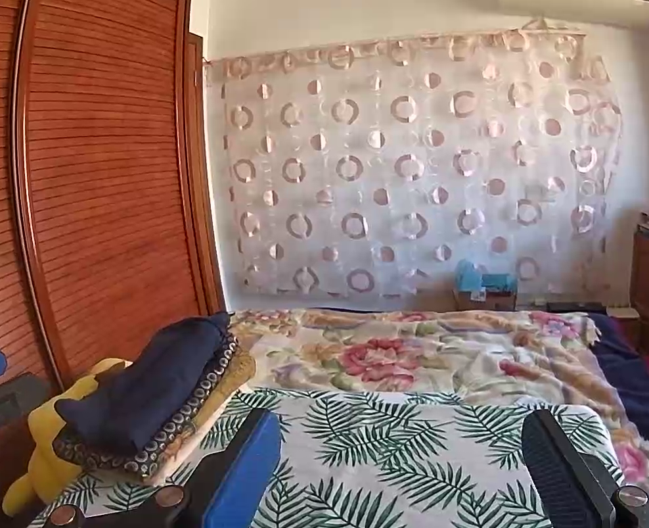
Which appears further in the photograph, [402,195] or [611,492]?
[402,195]

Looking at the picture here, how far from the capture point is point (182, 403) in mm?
473

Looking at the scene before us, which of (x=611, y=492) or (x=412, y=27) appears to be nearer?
(x=611, y=492)

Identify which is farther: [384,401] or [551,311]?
[551,311]

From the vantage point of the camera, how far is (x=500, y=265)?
76.29 inches

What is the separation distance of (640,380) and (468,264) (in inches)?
48.70

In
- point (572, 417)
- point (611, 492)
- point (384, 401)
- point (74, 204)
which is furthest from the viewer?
point (74, 204)

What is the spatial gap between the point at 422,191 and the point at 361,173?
32.6 cm

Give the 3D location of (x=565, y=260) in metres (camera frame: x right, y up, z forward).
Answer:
(1.222, 0.046, 1.808)

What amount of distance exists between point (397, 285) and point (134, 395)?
5.860 ft

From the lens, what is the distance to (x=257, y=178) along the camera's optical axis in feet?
7.34

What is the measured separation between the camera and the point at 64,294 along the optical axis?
86.2 centimetres

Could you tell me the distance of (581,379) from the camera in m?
0.85

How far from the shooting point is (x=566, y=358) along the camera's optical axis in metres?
0.99

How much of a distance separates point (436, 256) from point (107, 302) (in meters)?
1.57

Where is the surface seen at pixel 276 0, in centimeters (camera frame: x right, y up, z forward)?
(-35.5, 155.9, 203.2)

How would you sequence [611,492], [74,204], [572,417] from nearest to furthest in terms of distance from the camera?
[611,492]
[572,417]
[74,204]

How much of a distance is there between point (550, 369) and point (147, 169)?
133.1 centimetres

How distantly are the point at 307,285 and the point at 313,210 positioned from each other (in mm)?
423

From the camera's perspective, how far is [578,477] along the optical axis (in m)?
0.07

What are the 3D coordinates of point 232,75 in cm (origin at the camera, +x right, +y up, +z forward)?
(-58.1, 111.1, 217.8)

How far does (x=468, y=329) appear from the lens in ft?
4.09

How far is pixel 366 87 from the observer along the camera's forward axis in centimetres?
197.0
